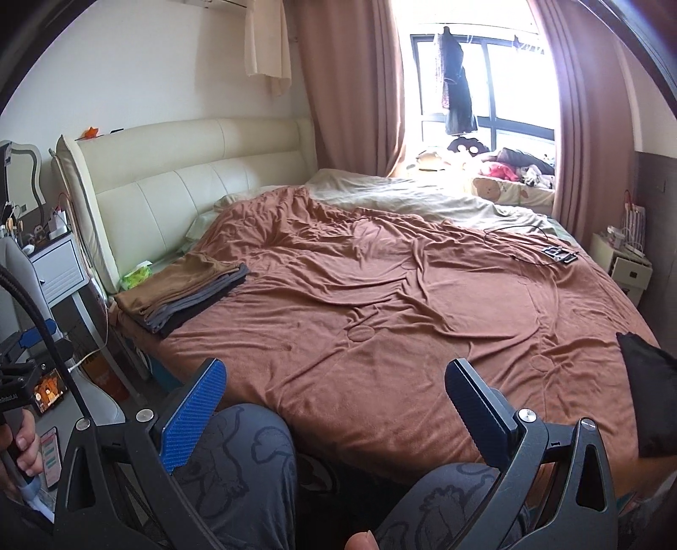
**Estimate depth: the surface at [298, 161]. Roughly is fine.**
Approximately 80 in.

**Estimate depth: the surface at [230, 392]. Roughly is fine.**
Approximately 14 in.

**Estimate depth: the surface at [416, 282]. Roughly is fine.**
Approximately 23 in.

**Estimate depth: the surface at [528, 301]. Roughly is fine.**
Approximately 19 in.

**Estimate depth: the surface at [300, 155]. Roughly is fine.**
Approximately 80 in.

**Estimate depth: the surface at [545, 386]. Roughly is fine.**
Approximately 11 in.

